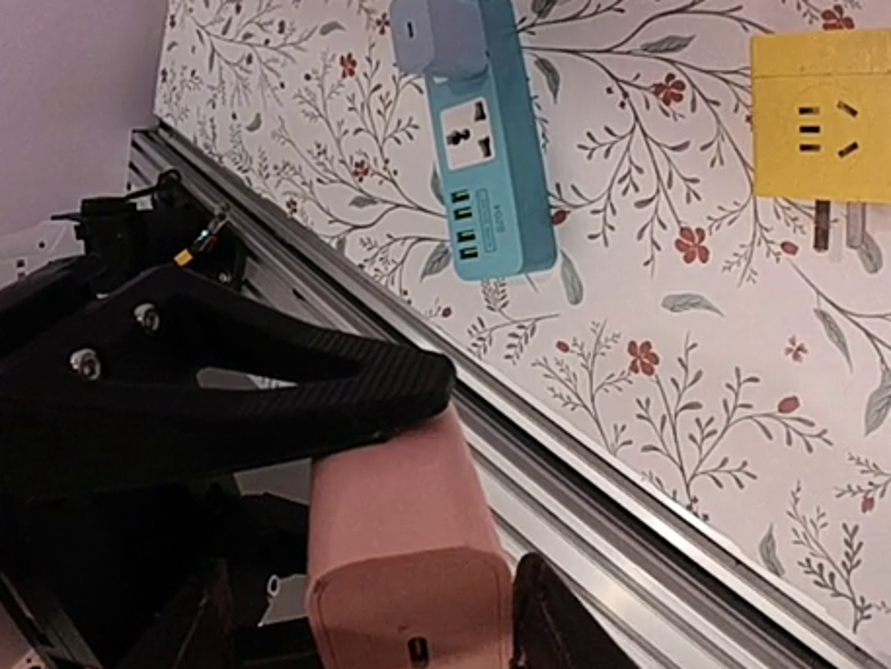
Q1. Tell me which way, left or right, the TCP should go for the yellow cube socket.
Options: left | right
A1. right

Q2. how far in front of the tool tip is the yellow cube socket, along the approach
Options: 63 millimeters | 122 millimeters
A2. 122 millimeters

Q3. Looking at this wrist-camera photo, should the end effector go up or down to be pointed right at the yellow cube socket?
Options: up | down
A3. up

